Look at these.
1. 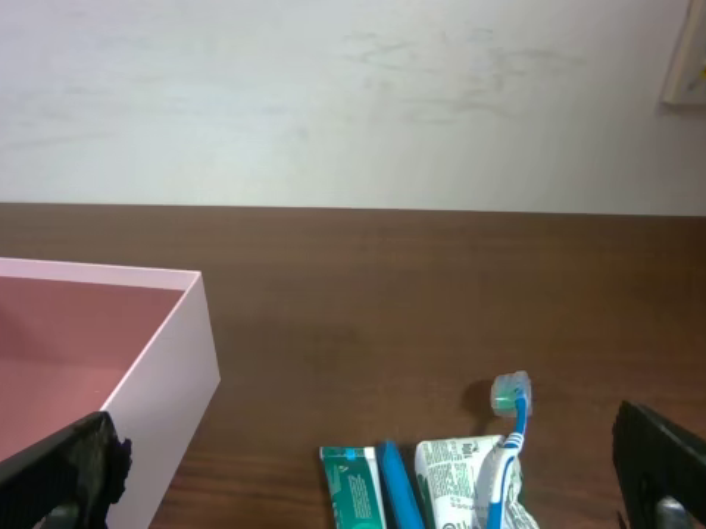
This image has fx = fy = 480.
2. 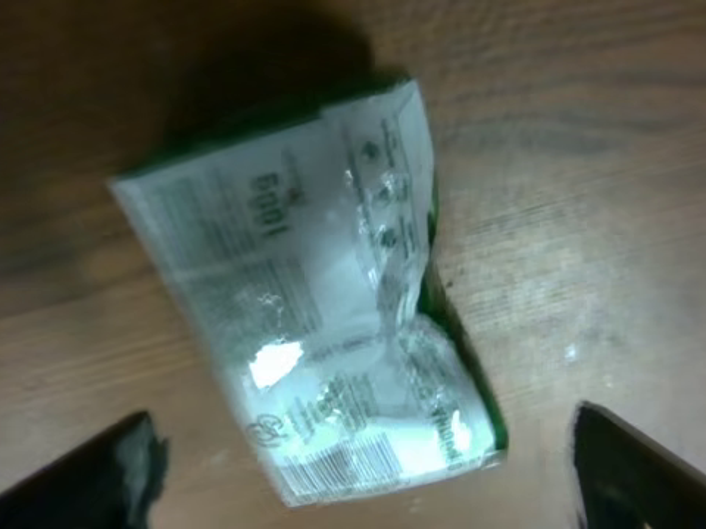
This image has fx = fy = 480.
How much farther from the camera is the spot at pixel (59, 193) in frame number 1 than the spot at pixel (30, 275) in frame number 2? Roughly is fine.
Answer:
525 mm
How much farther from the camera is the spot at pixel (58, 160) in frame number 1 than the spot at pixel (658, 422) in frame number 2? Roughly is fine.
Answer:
455 mm
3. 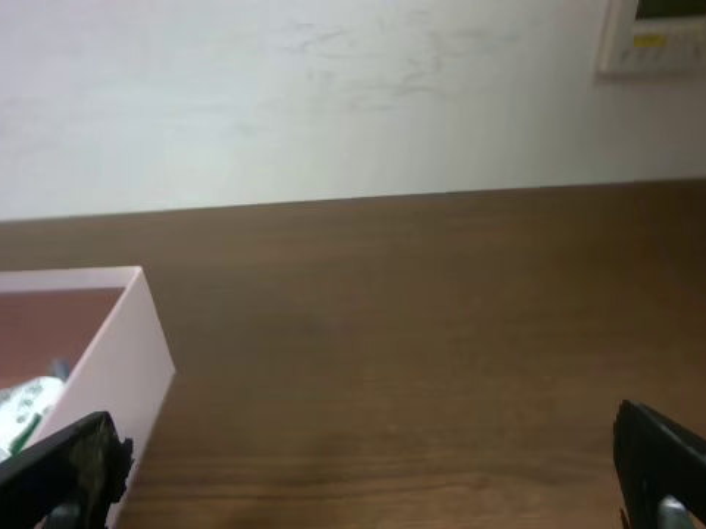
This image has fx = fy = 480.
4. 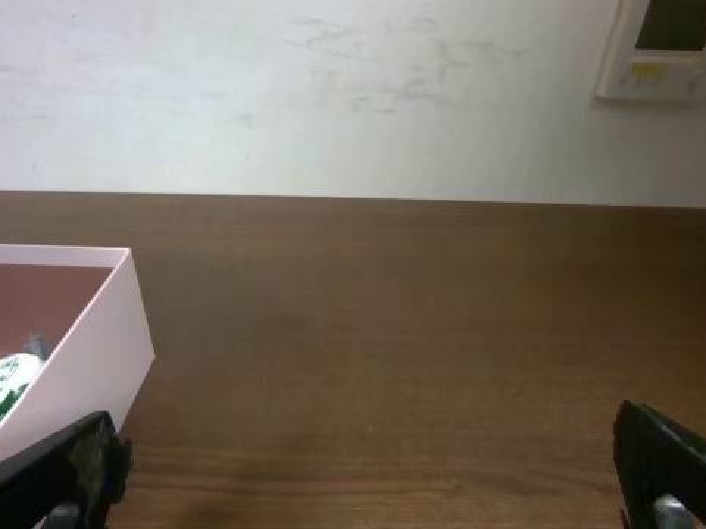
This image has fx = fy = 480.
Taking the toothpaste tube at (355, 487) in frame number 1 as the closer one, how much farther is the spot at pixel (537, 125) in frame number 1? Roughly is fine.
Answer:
312 mm
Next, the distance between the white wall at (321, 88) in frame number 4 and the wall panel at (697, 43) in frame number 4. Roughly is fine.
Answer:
429 mm
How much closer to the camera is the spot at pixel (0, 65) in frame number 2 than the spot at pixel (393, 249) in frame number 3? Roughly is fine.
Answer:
418 mm
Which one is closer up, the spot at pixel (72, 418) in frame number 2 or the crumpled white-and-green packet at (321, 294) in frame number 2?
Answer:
the crumpled white-and-green packet at (321, 294) in frame number 2
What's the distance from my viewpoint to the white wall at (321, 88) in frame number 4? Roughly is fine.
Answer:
557 mm
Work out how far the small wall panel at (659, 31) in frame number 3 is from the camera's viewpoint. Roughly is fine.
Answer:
531 mm
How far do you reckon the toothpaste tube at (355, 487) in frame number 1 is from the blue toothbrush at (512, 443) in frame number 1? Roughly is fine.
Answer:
88 mm
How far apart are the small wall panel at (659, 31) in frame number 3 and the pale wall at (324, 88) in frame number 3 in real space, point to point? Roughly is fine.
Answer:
381 mm
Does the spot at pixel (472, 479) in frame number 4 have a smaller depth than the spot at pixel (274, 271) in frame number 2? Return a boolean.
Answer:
false
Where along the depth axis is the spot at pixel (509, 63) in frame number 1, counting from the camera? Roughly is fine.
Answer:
538 mm
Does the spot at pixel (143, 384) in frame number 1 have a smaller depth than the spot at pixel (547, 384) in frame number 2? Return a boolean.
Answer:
false
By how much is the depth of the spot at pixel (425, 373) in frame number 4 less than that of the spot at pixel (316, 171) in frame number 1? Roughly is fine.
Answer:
257 mm
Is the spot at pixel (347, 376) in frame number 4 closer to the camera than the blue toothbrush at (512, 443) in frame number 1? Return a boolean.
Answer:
false
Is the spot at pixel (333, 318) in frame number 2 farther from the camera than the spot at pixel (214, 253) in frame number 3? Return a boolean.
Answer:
false
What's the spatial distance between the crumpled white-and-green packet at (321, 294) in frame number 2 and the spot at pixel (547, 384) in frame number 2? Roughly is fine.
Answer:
92 mm
